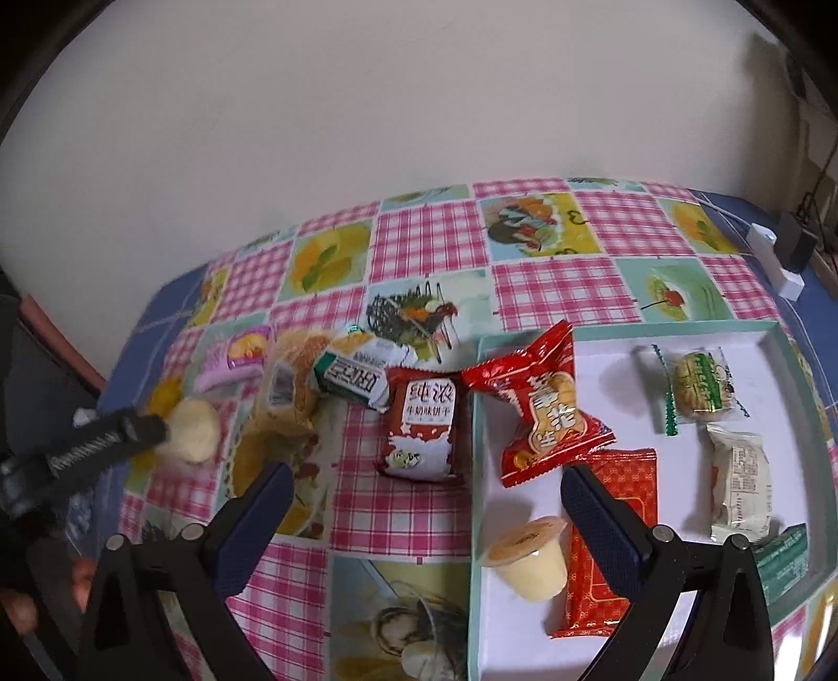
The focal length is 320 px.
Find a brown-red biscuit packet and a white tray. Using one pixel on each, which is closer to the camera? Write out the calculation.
Brown-red biscuit packet: at (417, 448), depth ≈ 18.6 cm
White tray: at (685, 488), depth ≈ 14.5 cm
Depths: 14.5 < 18.6
Closer: white tray
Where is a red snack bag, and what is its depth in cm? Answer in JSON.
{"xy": [537, 379], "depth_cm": 16.9}
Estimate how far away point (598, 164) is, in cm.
33.1
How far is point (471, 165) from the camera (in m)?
0.360
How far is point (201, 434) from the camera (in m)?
0.230
